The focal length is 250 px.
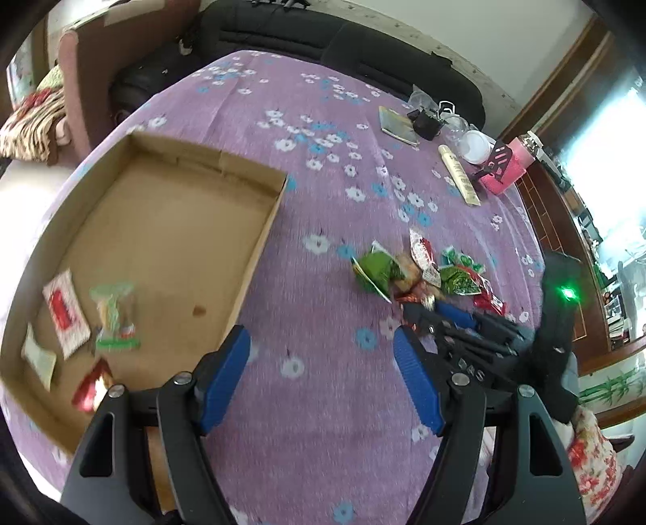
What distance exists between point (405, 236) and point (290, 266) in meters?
0.15

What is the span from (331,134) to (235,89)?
0.634 ft

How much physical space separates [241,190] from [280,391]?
19.3 cm

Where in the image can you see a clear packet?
[115,315]

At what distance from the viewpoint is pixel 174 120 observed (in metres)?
0.25

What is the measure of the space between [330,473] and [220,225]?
0.24 meters

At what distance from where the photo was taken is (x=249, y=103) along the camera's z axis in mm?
318

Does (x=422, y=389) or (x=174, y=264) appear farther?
(x=174, y=264)

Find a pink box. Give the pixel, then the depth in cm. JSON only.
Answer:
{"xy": [504, 169], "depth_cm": 38.0}

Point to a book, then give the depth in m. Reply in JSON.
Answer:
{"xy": [398, 124], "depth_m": 0.424}

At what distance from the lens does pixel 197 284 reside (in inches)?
7.29

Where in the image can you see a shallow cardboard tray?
[258, 241]

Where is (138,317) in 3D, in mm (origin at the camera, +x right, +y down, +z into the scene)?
(-144, 40, 155)

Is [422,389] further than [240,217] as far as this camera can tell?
No

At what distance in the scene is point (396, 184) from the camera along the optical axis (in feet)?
1.07

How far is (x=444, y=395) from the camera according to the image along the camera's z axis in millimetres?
65

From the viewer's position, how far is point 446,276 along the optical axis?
0.26m

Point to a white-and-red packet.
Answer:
(67,315)

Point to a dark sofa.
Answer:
(323,40)

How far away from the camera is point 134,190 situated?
0.20 meters

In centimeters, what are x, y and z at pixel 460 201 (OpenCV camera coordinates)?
(24.5, -11.4, 37.7)

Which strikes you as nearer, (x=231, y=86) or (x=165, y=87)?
(x=231, y=86)

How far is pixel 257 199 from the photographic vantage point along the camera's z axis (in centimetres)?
24.0
